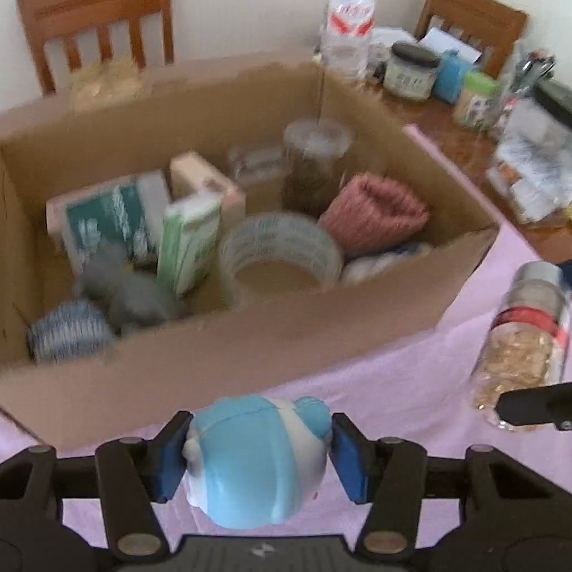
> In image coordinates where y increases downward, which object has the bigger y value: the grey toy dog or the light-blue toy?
the light-blue toy
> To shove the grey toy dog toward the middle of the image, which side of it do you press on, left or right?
left
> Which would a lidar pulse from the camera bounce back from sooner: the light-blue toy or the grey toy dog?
the light-blue toy
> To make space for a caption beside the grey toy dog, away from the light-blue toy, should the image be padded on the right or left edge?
left
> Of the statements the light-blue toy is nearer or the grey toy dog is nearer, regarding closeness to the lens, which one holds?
the light-blue toy is nearer
